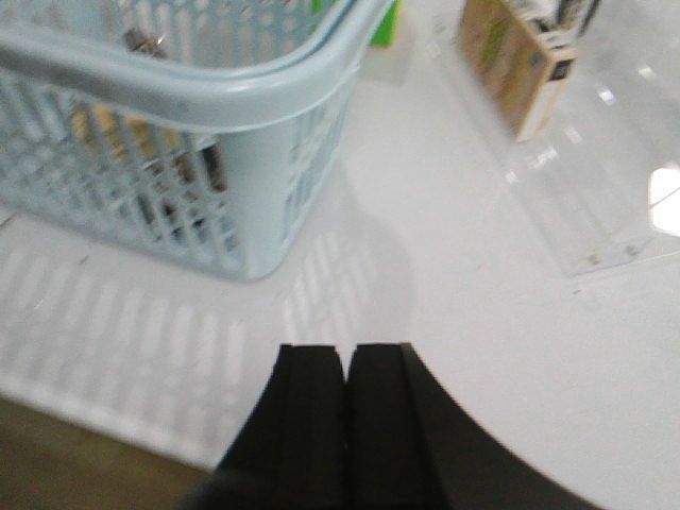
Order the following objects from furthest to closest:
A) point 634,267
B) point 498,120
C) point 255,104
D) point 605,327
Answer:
point 498,120, point 634,267, point 605,327, point 255,104

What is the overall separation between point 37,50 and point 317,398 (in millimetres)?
201

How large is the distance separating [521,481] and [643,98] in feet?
1.854

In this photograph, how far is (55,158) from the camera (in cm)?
31.3

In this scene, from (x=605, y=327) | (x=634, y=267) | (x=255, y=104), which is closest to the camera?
(x=255, y=104)

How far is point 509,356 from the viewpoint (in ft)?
1.148

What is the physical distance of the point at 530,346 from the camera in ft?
1.164

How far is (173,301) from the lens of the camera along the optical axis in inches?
14.33

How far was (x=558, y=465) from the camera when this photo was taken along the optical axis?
1.010ft

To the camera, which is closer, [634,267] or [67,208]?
[67,208]

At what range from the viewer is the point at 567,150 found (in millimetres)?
475

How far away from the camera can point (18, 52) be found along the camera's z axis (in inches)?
8.53

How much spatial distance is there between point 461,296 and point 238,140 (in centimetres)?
20.7

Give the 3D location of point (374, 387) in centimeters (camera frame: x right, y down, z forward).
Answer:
(0.7, 2.7, 9.7)

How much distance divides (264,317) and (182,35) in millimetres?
253

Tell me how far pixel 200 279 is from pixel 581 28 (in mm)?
366

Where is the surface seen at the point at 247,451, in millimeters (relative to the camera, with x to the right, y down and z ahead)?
(-13, 31, 79)

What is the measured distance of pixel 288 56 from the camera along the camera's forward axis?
223 mm

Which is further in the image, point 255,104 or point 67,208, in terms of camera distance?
point 67,208

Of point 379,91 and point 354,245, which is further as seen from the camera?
point 379,91

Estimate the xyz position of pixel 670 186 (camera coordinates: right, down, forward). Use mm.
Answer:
(288, -48, 455)

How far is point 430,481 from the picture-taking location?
7.2 cm

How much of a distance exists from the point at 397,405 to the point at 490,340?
0.283 meters
